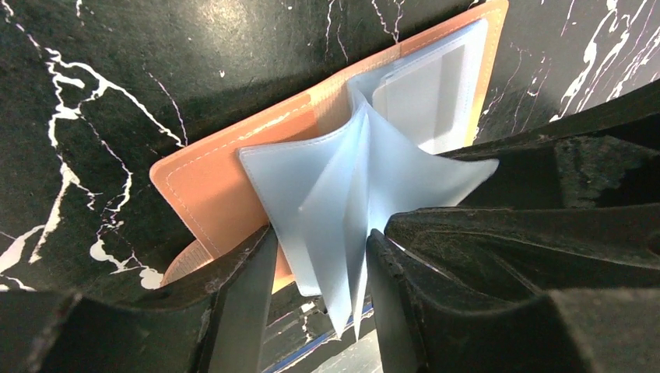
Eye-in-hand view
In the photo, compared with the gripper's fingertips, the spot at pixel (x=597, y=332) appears lower.
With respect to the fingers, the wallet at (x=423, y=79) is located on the right.
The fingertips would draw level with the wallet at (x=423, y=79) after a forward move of 4.4 centimetres.
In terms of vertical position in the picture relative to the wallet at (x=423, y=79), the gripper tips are further down.
